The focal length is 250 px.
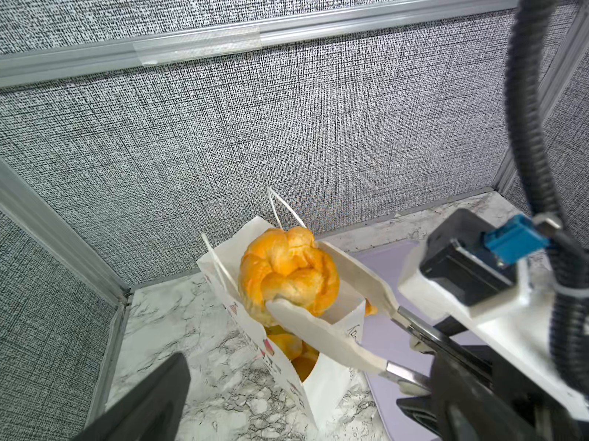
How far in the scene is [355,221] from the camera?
29.86 inches

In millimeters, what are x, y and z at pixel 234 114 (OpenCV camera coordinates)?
(-119, -198, 503)

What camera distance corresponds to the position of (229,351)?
52.6cm

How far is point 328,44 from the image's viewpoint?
18.29 inches

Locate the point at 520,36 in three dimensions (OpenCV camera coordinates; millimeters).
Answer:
(77, -59, 81)

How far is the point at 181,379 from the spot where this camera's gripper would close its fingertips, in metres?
0.047

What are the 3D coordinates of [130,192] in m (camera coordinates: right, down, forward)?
(-0.353, -0.057, 0.548)

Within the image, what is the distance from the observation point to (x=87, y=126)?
45.3 cm

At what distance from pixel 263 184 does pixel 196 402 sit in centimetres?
44.8

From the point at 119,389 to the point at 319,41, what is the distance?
0.743m

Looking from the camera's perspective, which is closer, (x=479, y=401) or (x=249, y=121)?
(x=479, y=401)

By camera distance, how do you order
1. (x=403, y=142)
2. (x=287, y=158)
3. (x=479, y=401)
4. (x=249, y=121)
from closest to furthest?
1. (x=479, y=401)
2. (x=249, y=121)
3. (x=287, y=158)
4. (x=403, y=142)

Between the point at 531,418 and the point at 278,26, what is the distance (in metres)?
0.513

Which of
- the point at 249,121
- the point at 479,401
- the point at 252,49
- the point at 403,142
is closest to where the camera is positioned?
the point at 479,401

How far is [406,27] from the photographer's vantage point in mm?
475

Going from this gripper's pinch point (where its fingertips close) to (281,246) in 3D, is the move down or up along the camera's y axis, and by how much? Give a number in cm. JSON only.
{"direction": "up", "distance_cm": 3.3}

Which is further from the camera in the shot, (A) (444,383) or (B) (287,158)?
(B) (287,158)

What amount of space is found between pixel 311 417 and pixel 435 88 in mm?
679

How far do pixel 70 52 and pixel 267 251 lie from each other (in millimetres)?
439

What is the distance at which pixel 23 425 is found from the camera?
416 millimetres

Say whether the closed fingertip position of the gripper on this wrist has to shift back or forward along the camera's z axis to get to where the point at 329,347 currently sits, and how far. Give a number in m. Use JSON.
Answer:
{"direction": "forward", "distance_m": 0.073}

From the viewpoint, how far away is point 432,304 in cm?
12.5

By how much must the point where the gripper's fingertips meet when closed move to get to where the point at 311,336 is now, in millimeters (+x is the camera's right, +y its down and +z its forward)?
(8, 23, 78)

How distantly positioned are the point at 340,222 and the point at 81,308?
678 millimetres

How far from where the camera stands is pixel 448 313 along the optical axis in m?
0.121

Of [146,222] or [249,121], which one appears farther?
[146,222]

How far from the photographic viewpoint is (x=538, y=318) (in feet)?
0.352
